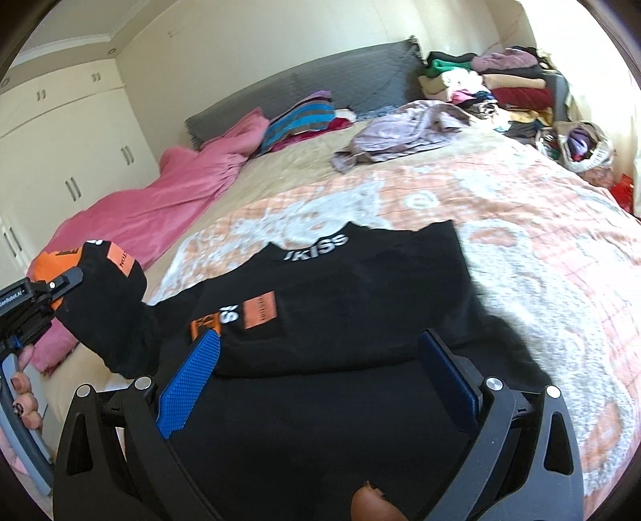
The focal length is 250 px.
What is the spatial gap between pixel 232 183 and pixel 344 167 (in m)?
0.714

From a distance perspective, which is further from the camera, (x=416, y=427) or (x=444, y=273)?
(x=444, y=273)

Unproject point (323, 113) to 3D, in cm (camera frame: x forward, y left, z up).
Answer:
(143.0, -3.1, 100.1)

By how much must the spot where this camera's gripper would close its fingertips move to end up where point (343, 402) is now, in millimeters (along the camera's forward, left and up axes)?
(39, -18, -72)

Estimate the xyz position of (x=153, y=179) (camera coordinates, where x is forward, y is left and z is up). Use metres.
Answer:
(2.234, 1.892, 0.960)

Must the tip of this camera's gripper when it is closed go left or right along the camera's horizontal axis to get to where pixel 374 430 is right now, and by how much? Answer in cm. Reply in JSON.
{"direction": "right", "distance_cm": 3.7}

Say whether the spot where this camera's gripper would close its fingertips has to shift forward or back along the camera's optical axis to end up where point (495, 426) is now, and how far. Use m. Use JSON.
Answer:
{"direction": "back", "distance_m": 0.087}

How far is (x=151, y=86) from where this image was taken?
1.676 metres

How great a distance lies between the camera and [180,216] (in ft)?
2.620

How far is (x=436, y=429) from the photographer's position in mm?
120

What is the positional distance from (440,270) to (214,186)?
1.045 meters

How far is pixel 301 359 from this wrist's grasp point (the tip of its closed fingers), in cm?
10.2

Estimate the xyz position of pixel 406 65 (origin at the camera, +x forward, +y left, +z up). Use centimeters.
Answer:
(134.5, -67.8, 152.6)

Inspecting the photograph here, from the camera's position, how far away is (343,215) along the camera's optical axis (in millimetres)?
435

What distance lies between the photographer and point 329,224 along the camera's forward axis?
42.9cm

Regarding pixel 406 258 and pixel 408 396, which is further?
pixel 406 258

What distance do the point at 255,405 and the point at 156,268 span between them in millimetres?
621

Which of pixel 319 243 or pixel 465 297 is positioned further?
pixel 319 243

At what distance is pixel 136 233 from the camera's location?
632 mm

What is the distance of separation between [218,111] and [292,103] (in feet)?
2.318

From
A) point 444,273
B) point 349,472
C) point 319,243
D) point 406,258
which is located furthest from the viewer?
point 319,243

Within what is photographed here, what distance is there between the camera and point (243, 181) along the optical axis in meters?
1.097

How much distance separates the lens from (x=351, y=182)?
552 mm

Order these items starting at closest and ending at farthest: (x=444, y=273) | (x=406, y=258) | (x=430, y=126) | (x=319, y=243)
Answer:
(x=444, y=273) → (x=406, y=258) → (x=319, y=243) → (x=430, y=126)

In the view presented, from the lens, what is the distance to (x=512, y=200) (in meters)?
0.298

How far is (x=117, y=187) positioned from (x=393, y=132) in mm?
2474

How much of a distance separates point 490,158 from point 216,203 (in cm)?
98.4
